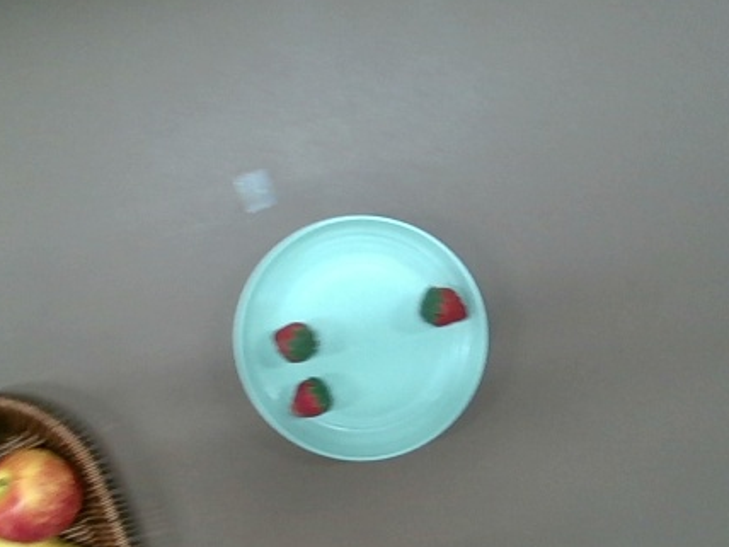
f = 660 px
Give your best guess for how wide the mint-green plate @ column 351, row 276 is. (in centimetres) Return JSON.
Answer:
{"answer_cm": 20.1}
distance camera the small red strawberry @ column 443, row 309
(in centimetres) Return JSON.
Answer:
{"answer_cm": 51.1}
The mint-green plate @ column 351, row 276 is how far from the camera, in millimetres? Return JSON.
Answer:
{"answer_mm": 534}
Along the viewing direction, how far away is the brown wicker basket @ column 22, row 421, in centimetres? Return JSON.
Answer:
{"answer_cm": 54.4}
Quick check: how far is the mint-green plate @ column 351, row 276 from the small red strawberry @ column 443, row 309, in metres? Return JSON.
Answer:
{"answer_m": 0.078}
